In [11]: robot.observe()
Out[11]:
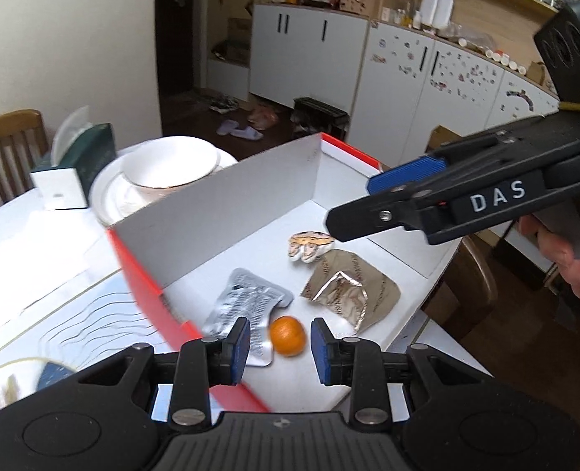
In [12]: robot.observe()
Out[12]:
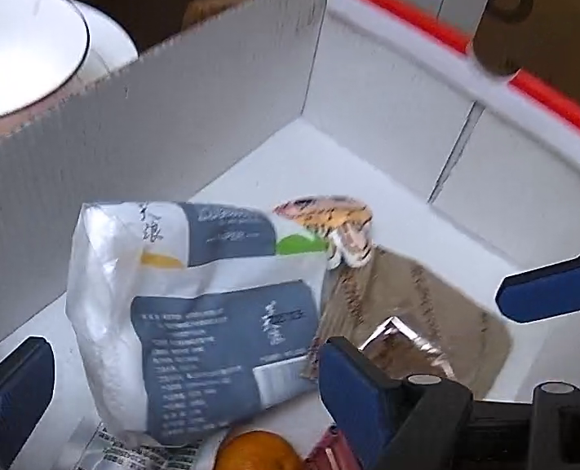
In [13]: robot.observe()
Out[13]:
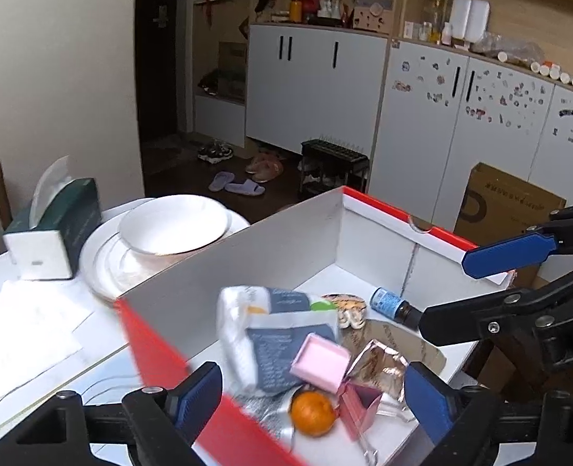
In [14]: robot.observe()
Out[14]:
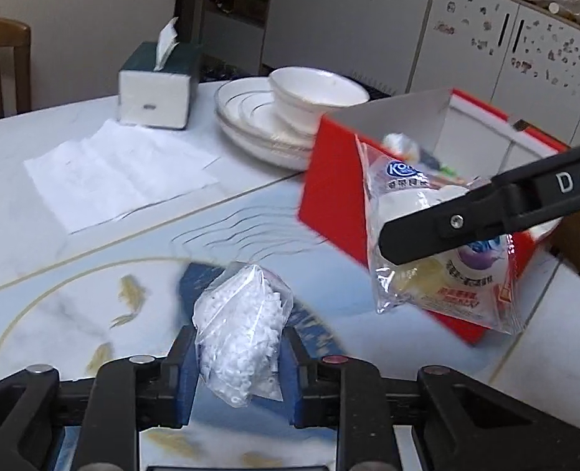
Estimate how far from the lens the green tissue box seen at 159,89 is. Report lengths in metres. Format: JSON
{"answer_m": 0.516}
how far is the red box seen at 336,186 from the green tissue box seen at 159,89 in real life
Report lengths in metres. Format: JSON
{"answer_m": 0.259}
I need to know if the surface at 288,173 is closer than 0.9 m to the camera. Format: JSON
{"answer": true}
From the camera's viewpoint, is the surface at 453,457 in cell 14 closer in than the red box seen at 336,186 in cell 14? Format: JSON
{"answer": true}
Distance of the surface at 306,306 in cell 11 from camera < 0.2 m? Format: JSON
{"answer": false}
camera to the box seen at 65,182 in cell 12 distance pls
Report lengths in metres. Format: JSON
{"answer_m": 0.230}
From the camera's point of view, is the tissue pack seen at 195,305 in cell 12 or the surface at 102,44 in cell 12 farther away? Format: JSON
{"answer": "surface at 102,44 in cell 12"}
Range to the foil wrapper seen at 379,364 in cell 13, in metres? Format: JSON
{"answer_m": 0.317}
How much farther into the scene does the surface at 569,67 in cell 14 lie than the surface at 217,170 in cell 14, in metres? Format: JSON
{"answer_m": 1.067}
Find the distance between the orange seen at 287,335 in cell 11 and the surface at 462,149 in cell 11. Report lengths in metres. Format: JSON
{"answer_m": 0.197}
